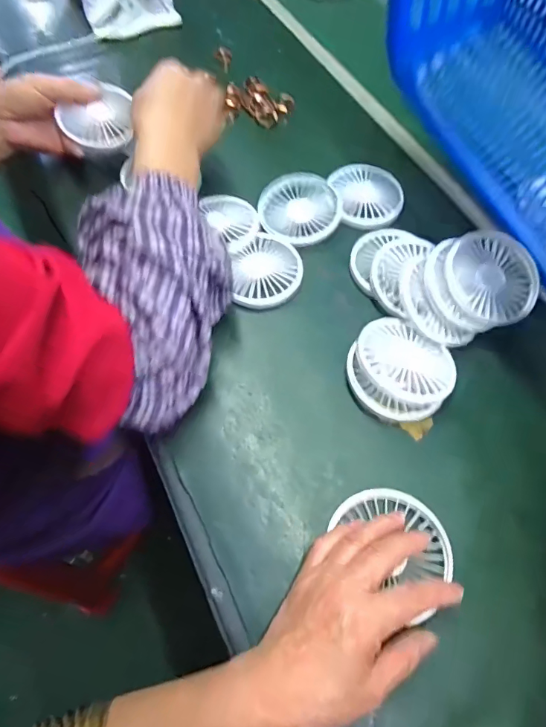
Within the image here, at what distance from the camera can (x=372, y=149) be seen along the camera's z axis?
1.772 ft

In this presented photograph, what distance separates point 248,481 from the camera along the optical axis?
0.35 meters

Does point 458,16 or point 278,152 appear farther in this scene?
point 278,152

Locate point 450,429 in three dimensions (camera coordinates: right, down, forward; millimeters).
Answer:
(153, 57, 372)

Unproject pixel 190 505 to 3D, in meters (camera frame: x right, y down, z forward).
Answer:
(-0.065, 0.112, 0.341)

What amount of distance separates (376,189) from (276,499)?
0.35 m

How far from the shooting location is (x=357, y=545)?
29.8 cm

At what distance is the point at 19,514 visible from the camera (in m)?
0.42

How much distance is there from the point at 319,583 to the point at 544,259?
34.6cm

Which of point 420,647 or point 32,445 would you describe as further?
point 32,445

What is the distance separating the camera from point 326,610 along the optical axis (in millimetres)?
266

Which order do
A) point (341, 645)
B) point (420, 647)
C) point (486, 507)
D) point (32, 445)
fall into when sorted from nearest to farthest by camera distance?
point (341, 645) → point (420, 647) → point (486, 507) → point (32, 445)

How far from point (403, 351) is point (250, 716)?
28.2 centimetres

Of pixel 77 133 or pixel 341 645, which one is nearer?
pixel 341 645

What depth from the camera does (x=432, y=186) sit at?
1.623 ft

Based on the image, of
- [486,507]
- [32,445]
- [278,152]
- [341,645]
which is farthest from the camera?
[278,152]

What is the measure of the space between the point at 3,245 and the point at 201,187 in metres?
0.30

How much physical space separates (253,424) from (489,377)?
222mm

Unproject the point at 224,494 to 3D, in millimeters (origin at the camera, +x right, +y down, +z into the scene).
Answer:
(-39, 105, 345)

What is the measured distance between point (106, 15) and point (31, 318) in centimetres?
63.4

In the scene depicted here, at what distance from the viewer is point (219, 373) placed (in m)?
0.39

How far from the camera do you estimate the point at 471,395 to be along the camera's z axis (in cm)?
38.7

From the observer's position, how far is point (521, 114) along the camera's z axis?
43.2 centimetres
